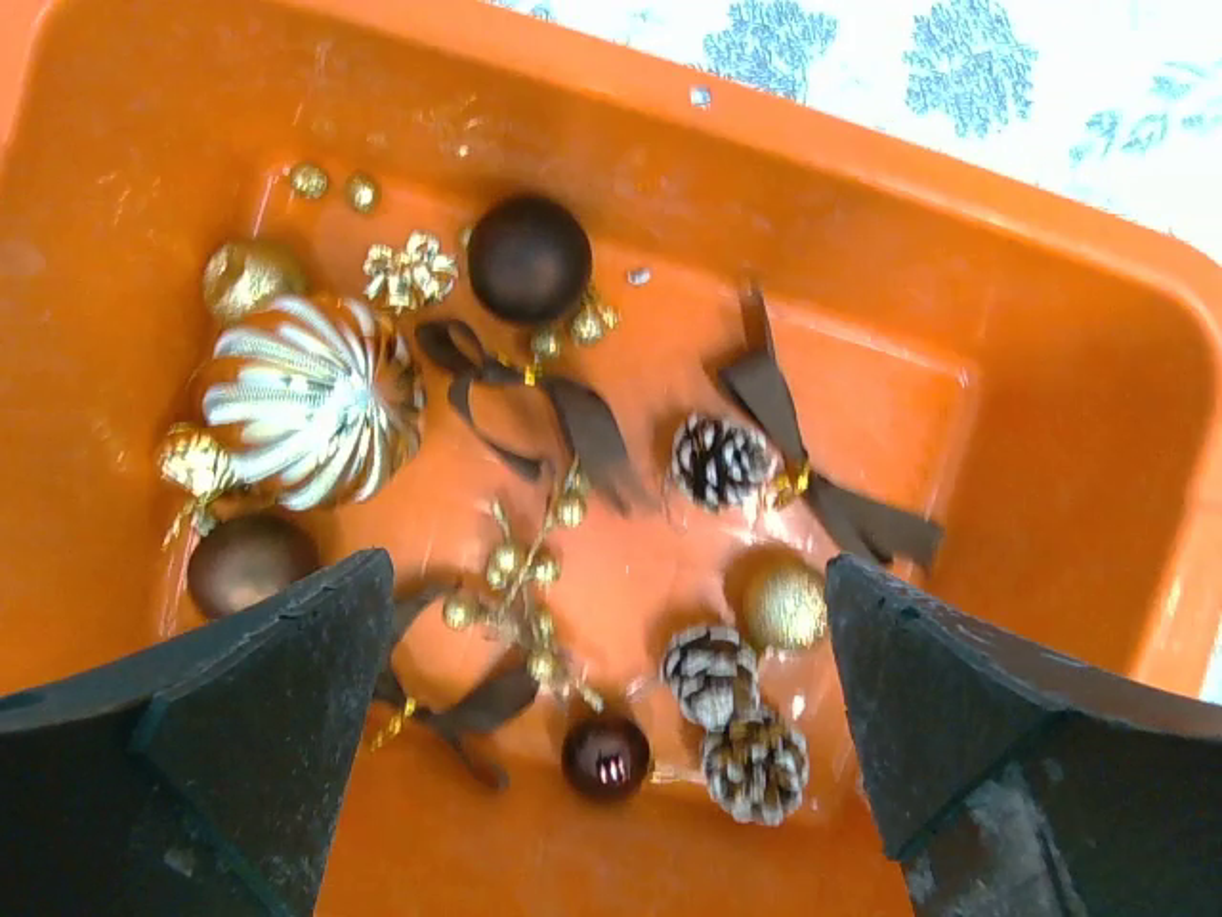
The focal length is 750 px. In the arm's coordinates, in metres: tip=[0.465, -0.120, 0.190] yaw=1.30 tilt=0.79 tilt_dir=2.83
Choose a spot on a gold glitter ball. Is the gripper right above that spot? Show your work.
Gold glitter ball: pixel (783, 602)
Where the gripper would land: (591, 487)
Error right in the picture ~ 0.077 m
Error up in the picture ~ -0.044 m
Picture right, in the arm's axes = (cos(yaw), sin(yaw)) = (cos(1.30), sin(1.30)) = (0.267, 0.964)
Picture up, in the arm's axes = (-sin(yaw), cos(yaw)) = (-0.964, 0.267)
Move = error right * picture right + error up * picture up = 0.077 * (0.267, 0.964) + (-0.044) * (-0.964, 0.267) = (0.063, 0.062) m
Target = tip + move = (0.465, -0.120) + (0.063, 0.062) = (0.528, -0.058) m
Length of the move = sqrt(0.063**2 + 0.062**2) = 0.088 m
Lined up (within 0.02 m)? 0.088 >= 0.02, so no
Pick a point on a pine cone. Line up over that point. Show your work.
Pine cone: pixel (707, 663)
Where the gripper would land: (591, 487)
Error right in the picture ~ 0.047 m
Error up in the picture ~ -0.069 m
Picture right, in the arm's axes = (cos(yaw), sin(yaw)) = (cos(1.30), sin(1.30)) = (0.267, 0.964)
Picture up, in the arm's axes = (-sin(yaw), cos(yaw)) = (-0.964, 0.267)
Move = error right * picture right + error up * picture up = 0.047 * (0.267, 0.964) + (-0.069) * (-0.964, 0.267) = (0.079, 0.027) m
Target = tip + move = (0.465, -0.120) + (0.079, 0.027) = (0.544, -0.093) m
Length of the move = sqrt(0.079**2 + 0.027**2) = 0.083 m
Already lined up (within 0.02 m)? 0.083 >= 0.02, so no
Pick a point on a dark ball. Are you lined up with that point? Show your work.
Dark ball: pixel (527, 249)
Where the gripper would land: (591, 487)
Error right in the picture ~ -0.024 m
Error up in the picture ~ 0.086 m
Picture right, in the arm's axes = (cos(yaw), sin(yaw)) = (cos(1.30), sin(1.30)) = (0.267, 0.964)
Picture up, in the arm's axes = (-sin(yaw), cos(yaw)) = (-0.964, 0.267)
Move = error right * picture right + error up * picture up = -0.024 * (0.267, 0.964) + 0.086 * (-0.964, 0.267) = (-0.089, 0.000) m
Target = tip + move = (0.465, -0.120) + (-0.089, 0.000) = (0.376, -0.120) m
Length of the move = sqrt((-0.089)**2 + 0.000**2) = 0.089 m
Lined up (within 0.02 m)? 0.089 >= 0.02, so no
